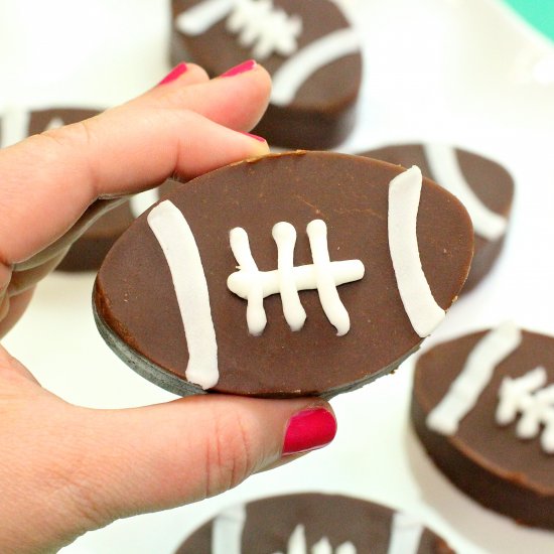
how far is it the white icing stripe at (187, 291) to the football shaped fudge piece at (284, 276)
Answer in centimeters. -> 2.0cm
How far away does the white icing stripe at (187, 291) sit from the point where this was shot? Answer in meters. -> 0.260m
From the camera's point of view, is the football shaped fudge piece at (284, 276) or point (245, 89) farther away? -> point (245, 89)
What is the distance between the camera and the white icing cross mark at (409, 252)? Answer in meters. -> 0.264m
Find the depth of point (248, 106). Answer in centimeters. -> 32.4cm
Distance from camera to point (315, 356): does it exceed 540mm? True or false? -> false
